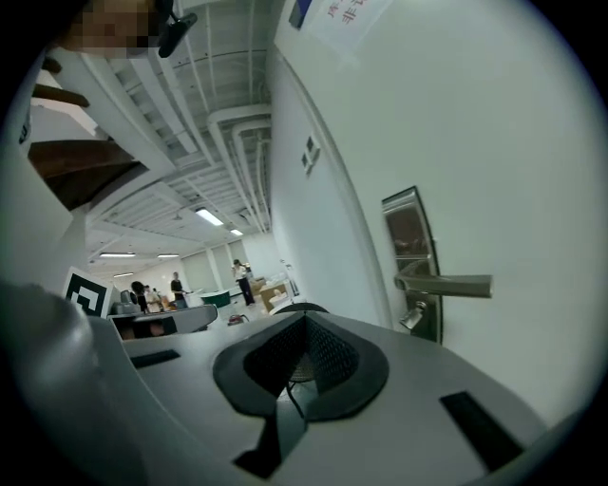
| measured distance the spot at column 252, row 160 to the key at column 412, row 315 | 218 centimeters |
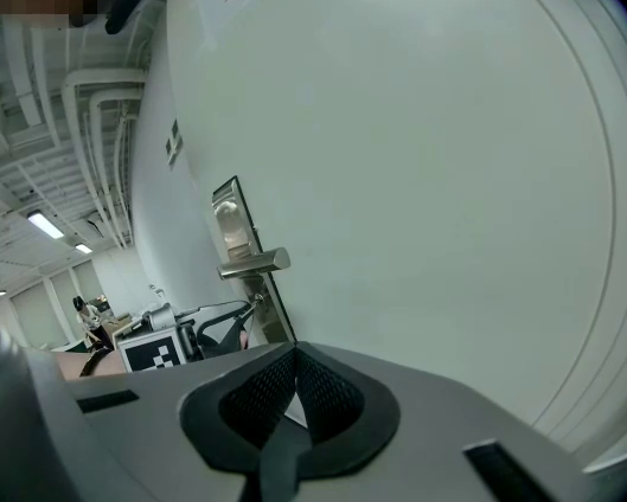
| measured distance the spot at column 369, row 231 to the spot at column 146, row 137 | 135 centimeters |
